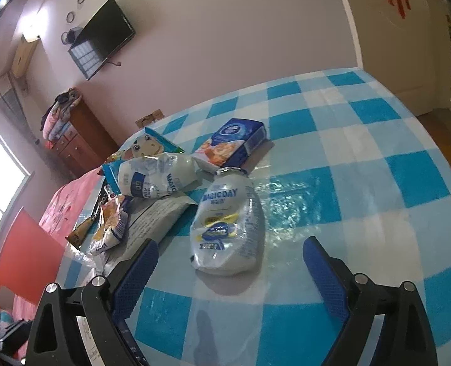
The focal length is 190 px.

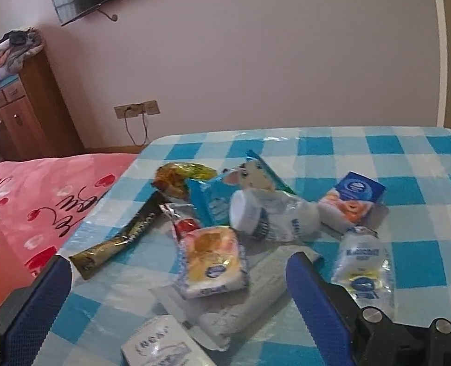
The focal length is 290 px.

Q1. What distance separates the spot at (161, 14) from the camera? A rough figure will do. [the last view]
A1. 1327 mm

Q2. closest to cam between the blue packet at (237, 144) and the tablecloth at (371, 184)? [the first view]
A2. the tablecloth

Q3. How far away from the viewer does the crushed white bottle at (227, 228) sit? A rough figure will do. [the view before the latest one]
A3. 143 mm

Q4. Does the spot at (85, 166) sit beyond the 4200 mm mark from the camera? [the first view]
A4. no

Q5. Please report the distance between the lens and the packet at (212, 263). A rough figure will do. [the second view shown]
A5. 248 mm

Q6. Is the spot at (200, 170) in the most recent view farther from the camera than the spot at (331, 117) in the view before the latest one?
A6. yes

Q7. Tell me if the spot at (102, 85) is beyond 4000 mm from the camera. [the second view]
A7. no

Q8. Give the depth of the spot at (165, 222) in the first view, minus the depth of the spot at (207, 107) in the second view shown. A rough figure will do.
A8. -1440 mm

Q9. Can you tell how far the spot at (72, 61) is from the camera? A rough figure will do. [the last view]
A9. 1659 mm

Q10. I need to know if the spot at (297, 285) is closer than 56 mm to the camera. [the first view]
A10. no

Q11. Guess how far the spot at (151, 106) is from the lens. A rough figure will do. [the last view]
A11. 1725 mm

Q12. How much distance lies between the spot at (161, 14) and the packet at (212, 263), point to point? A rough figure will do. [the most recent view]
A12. 1499 mm

